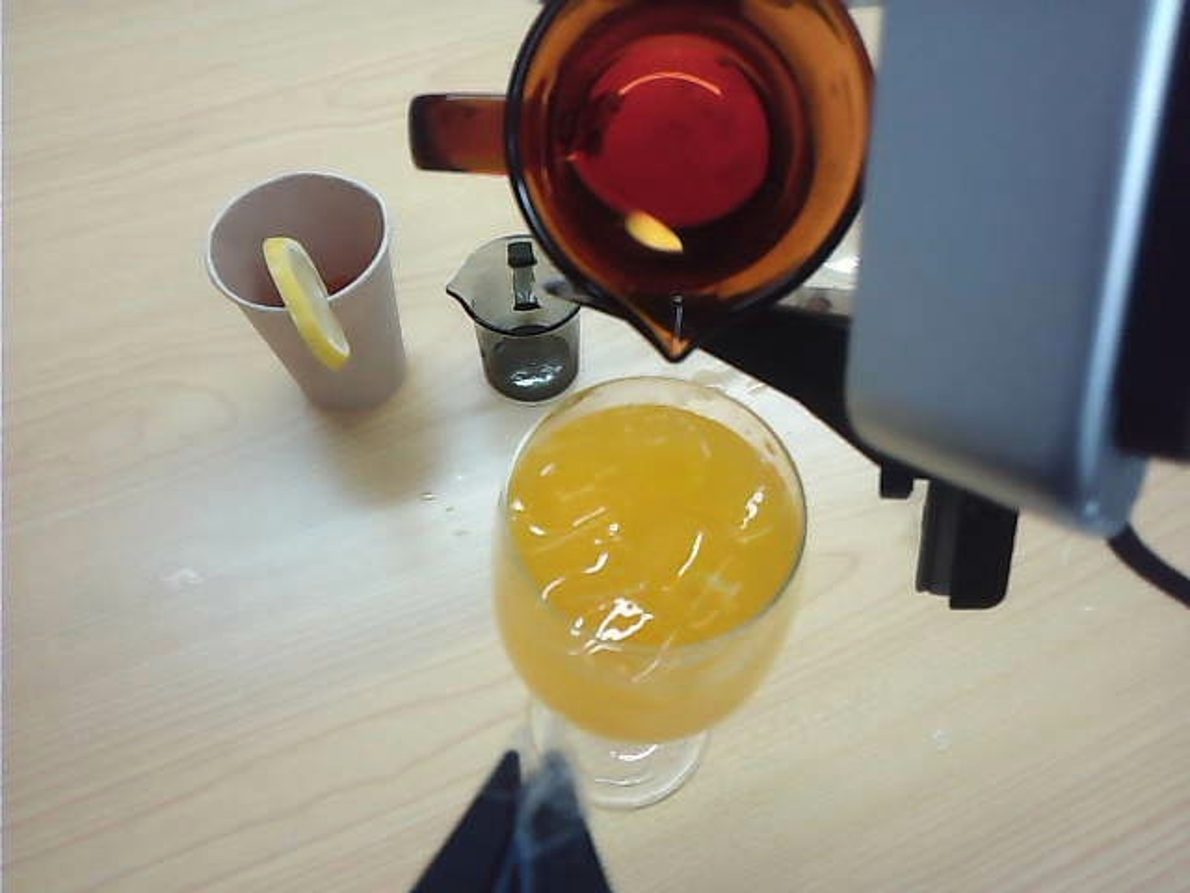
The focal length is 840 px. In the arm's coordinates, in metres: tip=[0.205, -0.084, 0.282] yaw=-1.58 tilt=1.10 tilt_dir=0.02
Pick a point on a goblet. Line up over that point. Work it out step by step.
Goblet: pixel (649, 560)
Going straight down, the gripper lands: below the image
Error right in the image ≈ 0.015 m
Error up in the image ≈ 0.053 m
Image right, in the arm's axes = (cos(yaw), sin(yaw)) = (cos(-1.58), sin(-1.58)) = (-0.009, -1.000)
Image up, in the arm's axes = (-sin(yaw), cos(yaw)) = (1.000, -0.009)
Move = error right × image right + error up × image up = 0.015 × (-0.009, -1.000) + 0.053 × (1.000, -0.009) = (0.053, -0.015) m
New position = tip + move = (0.205, -0.084) + (0.053, -0.015) = (0.258, -0.099) m
Length of the move = √(0.053² + (-0.015)²) = 0.055 m
Lined up before moving (within 0.02 m)? 0.055 ≥ 0.02, so no
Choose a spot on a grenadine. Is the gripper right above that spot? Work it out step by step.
Grenadine: pixel (670, 127)
Going straight down, the gripper lands: below the image
Error right in the image ≈ 0.017 m
Error up in the image ≈ 0.114 m
Image right, in the arm's axes = (cos(yaw), sin(yaw)) = (cos(-1.58), sin(-1.58)) = (-0.009, -1.000)
Image up, in the arm's axes = (-sin(yaw), cos(yaw)) = (1.000, -0.009)
Move = error right × image right + error up × image up = 0.017 × (-0.009, -1.000) + 0.114 × (1.000, -0.009) = (0.114, -0.018) m
New position = tip + move = (0.205, -0.084) + (0.114, -0.018) = (0.319, -0.102) m
Length of the move = √(0.114² + (-0.018)²) = 0.115 m
Lined up (within 0.02 m)? 0.115 ≥ 0.02, so no
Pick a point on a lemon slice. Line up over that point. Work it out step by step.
Lemon slice: pixel (302, 300)
Going straight down, the gripper lands: below the image
Error right in the image ≈ -0.110 m
Error up in the image ≈ 0.190 m
Image right, in the arm's axes = (cos(yaw), sin(yaw)) = (cos(-1.58), sin(-1.58)) = (-0.009, -1.000)
Image up, in the arm's axes = (-sin(yaw), cos(yaw)) = (1.000, -0.009)
Move = error right × image right + error up × image up = -0.110 × (-0.009, -1.000) + 0.190 × (1.000, -0.009) = (0.191, 0.108) m
New position = tip + move = (0.205, -0.084) + (0.191, 0.108) = (0.396, 0.024) m
Length of the move = √(0.191² + 0.108²) = 0.219 m
Lined up before moving (within 0.02 m)? 0.219 ≥ 0.02, so no
